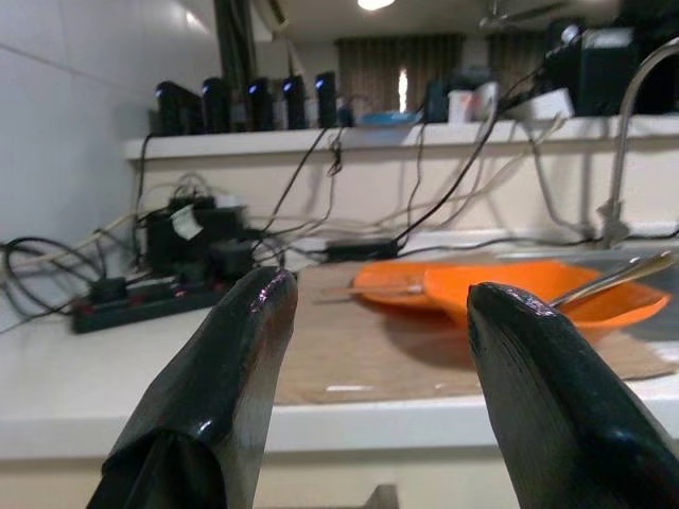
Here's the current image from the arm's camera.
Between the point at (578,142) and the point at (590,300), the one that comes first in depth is the point at (590,300).
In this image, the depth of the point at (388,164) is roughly 815 mm.
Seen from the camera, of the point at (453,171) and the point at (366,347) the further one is the point at (453,171).
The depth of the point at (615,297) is 390 mm.
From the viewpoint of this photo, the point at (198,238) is 718 mm away.
